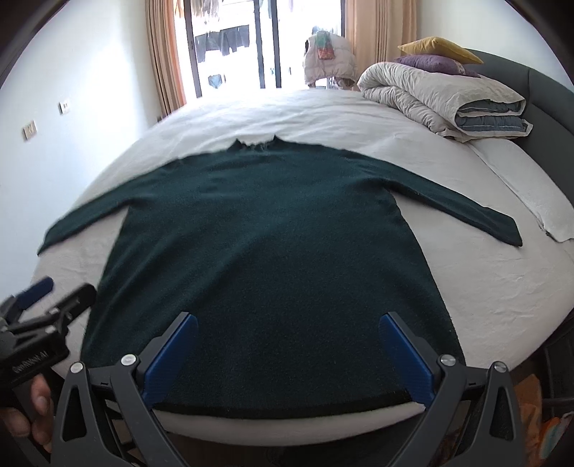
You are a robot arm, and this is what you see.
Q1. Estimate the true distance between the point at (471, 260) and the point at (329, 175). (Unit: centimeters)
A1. roughly 27.9 cm

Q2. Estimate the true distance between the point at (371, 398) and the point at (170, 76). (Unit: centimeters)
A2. roughly 248.6 cm

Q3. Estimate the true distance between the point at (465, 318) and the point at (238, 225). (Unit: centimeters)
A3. roughly 32.4 cm

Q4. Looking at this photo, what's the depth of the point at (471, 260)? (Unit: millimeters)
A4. roughly 244 mm

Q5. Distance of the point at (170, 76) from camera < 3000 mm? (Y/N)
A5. Y

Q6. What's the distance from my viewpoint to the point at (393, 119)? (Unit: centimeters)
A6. roughly 70.7 cm

